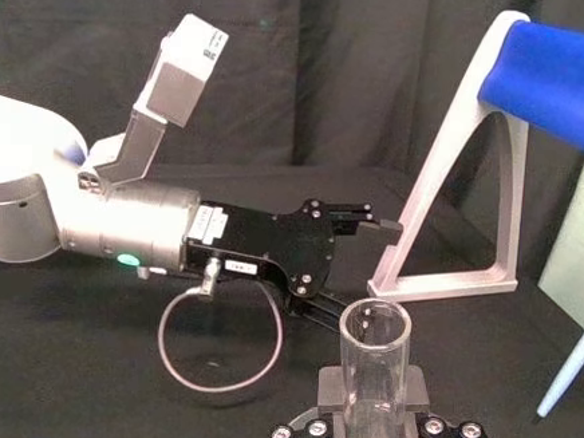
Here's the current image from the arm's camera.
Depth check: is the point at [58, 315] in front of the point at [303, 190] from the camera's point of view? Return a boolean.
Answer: True
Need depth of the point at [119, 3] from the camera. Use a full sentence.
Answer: Measured from the camera, the point at [119, 3] is 68.5 centimeters away.
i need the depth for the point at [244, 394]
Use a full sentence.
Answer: The depth of the point at [244, 394] is 39.0 centimeters.
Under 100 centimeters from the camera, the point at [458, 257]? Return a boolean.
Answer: True
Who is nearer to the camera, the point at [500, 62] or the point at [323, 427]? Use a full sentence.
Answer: Looking at the point at [500, 62] and the point at [323, 427], what sits nearer the lens is the point at [323, 427].
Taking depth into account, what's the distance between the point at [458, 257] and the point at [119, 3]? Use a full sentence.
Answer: The real-world distance between the point at [458, 257] and the point at [119, 3] is approximately 53.2 centimeters.
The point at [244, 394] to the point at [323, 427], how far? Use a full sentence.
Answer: distance from the point at [244, 394] to the point at [323, 427] is roughly 26.8 centimeters
